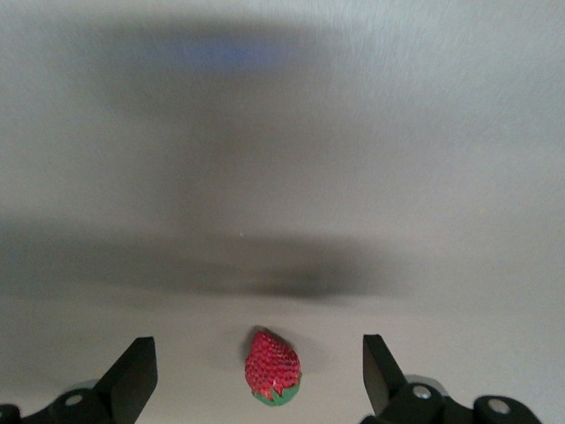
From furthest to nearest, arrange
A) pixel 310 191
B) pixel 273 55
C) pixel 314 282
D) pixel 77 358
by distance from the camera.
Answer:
pixel 77 358, pixel 314 282, pixel 310 191, pixel 273 55

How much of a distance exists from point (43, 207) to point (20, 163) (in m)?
0.023

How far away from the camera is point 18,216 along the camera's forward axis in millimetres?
173

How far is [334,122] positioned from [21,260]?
0.576 ft

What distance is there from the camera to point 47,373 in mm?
219

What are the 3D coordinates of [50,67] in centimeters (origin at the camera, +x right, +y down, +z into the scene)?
(-9.5, -5.9, 14.4)

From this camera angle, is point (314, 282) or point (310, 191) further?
point (314, 282)

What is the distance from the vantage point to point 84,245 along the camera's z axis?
0.591 feet

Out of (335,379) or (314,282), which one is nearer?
(314,282)

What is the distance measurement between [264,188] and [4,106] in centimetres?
11.8

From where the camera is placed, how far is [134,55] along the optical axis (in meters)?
0.142

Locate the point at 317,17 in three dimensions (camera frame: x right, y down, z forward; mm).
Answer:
(13, -75, 135)

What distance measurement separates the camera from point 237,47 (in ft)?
0.463

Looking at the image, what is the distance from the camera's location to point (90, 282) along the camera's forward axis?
19.0 centimetres

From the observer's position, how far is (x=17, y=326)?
0.203 metres

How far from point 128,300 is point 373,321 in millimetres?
138

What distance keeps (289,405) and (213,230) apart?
0.446 ft

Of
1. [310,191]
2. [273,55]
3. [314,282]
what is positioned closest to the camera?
[273,55]

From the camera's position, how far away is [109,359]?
0.701 ft

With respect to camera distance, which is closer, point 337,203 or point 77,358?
point 337,203

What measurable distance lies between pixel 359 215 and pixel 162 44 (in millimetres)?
114

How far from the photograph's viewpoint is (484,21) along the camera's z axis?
0.135 meters

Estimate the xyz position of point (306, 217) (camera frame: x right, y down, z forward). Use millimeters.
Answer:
(12, 2, 172)
